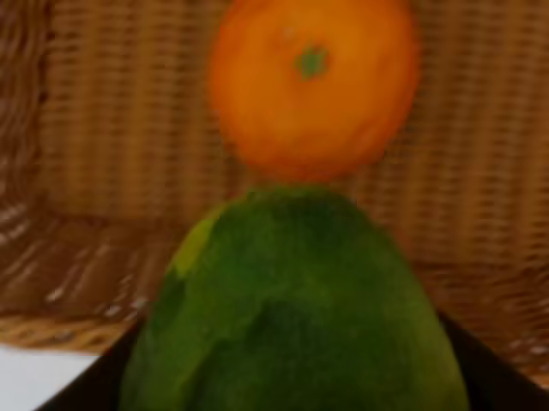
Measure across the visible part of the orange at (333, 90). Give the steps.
Real size ≈ 7.2 cm
Edge pixels: (209, 90), (414, 90)
Apparent size = 414 - 209 = 205 px
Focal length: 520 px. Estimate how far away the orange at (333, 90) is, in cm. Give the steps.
Depth = focal length · real size / apparent size = 520 · 7.2 / 205 = 18.3 cm
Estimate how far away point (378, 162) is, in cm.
23.4
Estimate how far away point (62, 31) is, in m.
0.225
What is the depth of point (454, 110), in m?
0.233
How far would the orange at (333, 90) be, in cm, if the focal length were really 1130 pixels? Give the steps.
Depth = focal length · real size / apparent size = 1130 · 7.2 / 205 = 39.7 cm
